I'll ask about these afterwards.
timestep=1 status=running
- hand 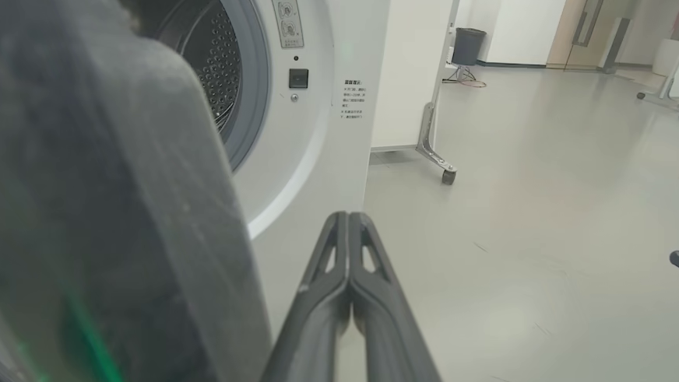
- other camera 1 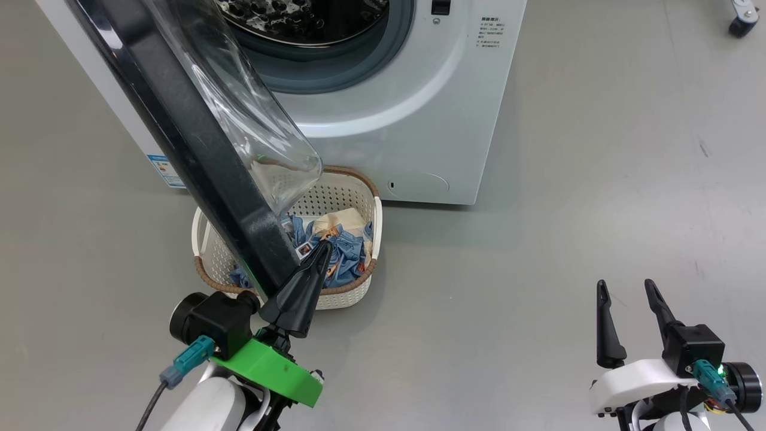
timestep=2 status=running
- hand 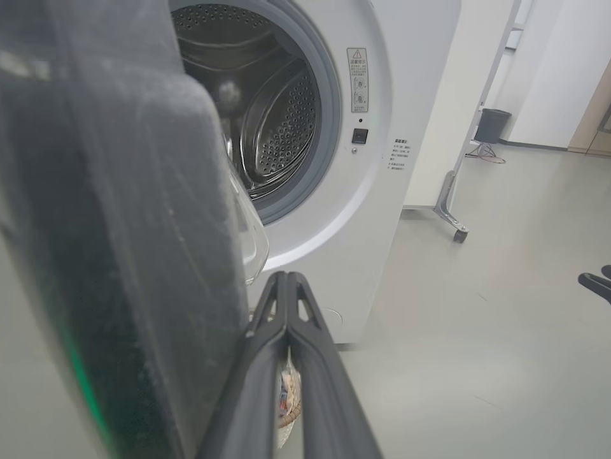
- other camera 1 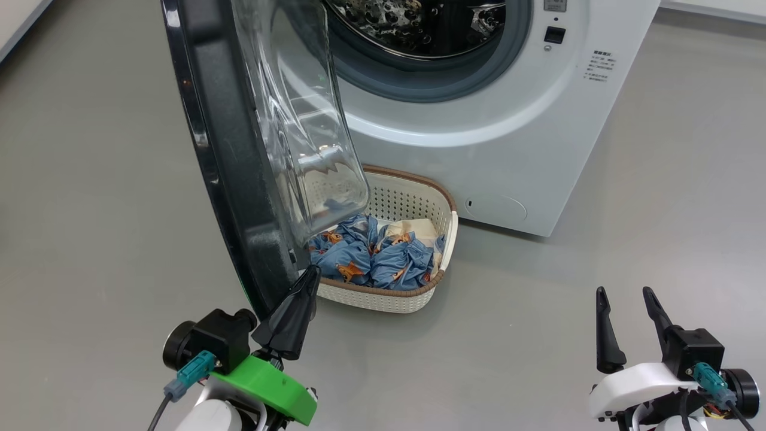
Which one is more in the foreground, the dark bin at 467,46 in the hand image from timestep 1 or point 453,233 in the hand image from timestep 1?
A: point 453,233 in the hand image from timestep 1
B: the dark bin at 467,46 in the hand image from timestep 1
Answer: A
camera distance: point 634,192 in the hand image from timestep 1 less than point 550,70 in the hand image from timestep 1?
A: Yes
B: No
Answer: A
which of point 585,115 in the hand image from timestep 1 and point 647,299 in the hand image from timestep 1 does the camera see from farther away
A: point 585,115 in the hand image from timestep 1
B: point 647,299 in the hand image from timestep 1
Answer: A
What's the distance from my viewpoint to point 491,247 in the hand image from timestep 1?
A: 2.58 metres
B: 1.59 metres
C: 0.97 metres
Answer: C
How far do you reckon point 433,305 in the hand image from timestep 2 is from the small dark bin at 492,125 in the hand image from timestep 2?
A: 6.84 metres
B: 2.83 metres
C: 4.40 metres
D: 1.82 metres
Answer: B
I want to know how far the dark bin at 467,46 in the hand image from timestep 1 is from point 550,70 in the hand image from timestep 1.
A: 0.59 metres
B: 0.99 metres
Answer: B
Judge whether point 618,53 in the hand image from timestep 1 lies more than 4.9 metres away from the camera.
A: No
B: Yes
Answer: A
